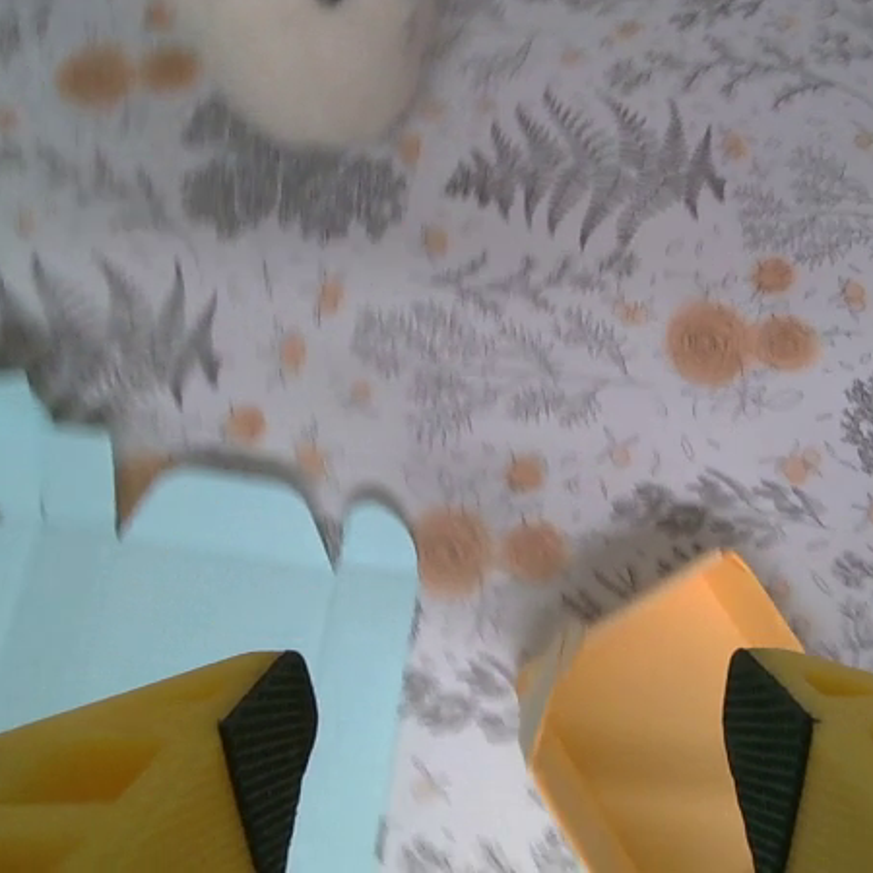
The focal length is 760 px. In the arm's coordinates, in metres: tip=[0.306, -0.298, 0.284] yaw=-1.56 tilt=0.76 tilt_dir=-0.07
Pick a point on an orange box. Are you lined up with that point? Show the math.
Orange box: at (670, 718)
Where the gripper would land if lowered vertically: (471, 654)
Offset right in the image: about 0.091 m
Offset up in the image: about -0.030 m
Image right, in the arm's axes = (cos(yaw), sin(yaw)) = (cos(-1.56), sin(-1.56)) = (0.011, -1.000)
Image up, in the arm's axes = (-sin(yaw), cos(yaw)) = (1.000, 0.011)
Move = offset right * image right + offset up * image up = 0.091 * (0.011, -1.000) + (-0.030) * (1.000, 0.011) = (-0.029, -0.091) m
Goal = tip + move = (0.306, -0.298) + (-0.029, -0.091) = (0.277, -0.389) m
Length of the move = sqrt((-0.029)^2 + (-0.091)^2) = 0.096 m
Lined up (within 0.02 m)? 0.096 >= 0.02, so no
